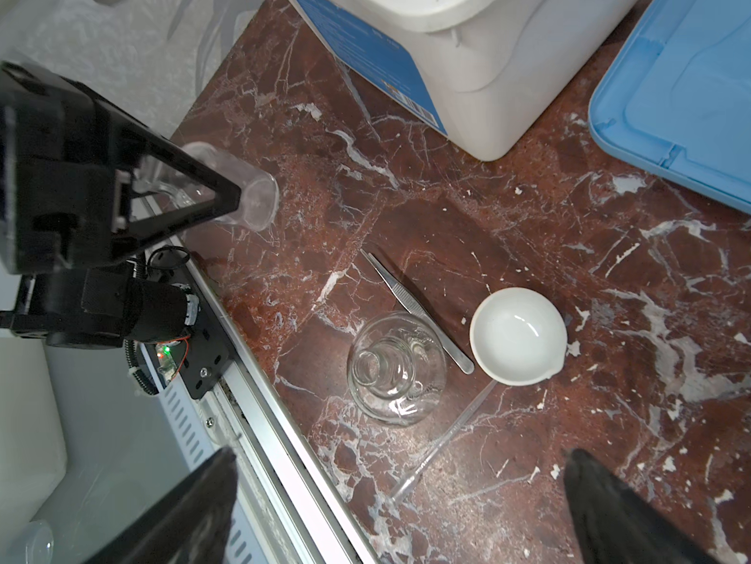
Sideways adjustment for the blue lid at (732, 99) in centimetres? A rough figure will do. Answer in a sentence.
My estimate is 24 centimeters right.
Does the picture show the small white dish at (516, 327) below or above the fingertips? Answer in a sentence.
The small white dish at (516, 327) appears above the fingertips in the picture.
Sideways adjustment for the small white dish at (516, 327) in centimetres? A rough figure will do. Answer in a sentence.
My estimate is 9 centimeters right.
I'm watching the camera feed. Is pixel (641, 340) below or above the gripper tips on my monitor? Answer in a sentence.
In the image, pixel (641, 340) is above the gripper tips.
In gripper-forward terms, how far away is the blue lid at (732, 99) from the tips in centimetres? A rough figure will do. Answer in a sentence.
That'd be 19 centimeters.
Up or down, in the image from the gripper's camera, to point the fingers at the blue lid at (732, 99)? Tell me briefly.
Up, in the image.
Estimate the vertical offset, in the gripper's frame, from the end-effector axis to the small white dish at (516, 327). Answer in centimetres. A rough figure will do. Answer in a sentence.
It's 5 centimeters down in the gripper's frame.
